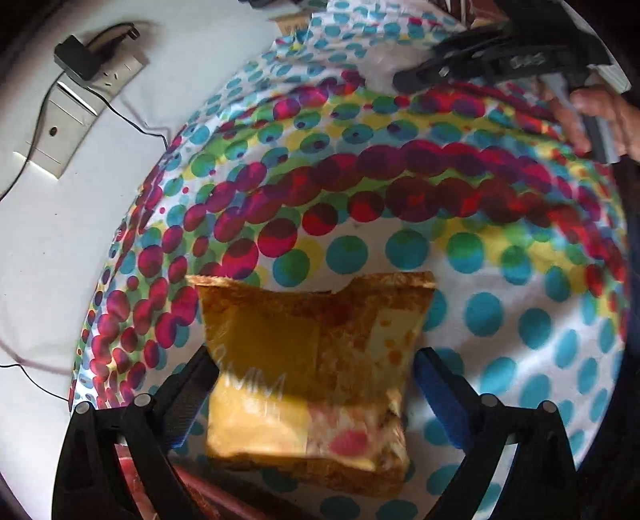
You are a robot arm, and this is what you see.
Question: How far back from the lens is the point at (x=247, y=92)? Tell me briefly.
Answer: Looking through the camera, the point at (x=247, y=92) is about 22.8 cm away.

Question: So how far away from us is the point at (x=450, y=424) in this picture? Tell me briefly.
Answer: The point at (x=450, y=424) has a depth from the camera of 6.6 cm.

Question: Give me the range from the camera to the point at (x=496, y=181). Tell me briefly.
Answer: The depth of the point at (x=496, y=181) is 12.2 cm.

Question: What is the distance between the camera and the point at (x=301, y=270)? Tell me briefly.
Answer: Measured from the camera, the point at (x=301, y=270) is 14.8 cm away.

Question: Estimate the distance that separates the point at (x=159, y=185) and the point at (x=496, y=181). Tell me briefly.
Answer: As the crow flies, the point at (x=159, y=185) to the point at (x=496, y=181) is 31.5 cm.

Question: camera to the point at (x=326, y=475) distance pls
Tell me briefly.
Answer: Measured from the camera, the point at (x=326, y=475) is 10.8 cm away.

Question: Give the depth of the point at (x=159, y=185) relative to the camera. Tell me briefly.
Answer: The estimated depth of the point at (x=159, y=185) from the camera is 22.2 cm.

